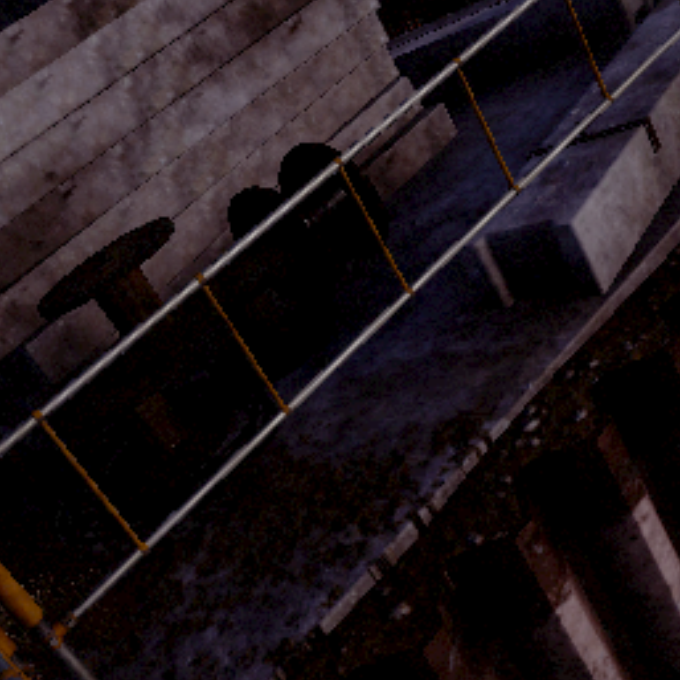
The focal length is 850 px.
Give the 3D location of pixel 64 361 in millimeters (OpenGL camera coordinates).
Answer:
(-1693, -135, -4951)

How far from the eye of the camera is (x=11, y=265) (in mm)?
4968

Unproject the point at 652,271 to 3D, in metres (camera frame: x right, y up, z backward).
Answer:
(1.33, 0.28, -4.02)

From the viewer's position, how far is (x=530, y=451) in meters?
3.29

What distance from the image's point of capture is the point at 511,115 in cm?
680

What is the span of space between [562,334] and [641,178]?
0.94 meters

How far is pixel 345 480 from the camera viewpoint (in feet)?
11.9

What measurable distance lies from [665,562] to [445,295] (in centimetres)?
181

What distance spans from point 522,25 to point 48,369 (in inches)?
194

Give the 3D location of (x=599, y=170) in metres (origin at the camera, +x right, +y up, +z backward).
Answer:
(1.11, 0.74, -4.08)

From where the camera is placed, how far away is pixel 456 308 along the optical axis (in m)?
4.49

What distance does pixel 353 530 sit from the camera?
330cm

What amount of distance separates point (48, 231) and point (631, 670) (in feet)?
12.8

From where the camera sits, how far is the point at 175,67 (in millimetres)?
5543

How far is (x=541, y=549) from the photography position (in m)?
2.96

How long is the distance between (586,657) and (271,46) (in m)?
4.38

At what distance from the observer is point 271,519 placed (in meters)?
3.64
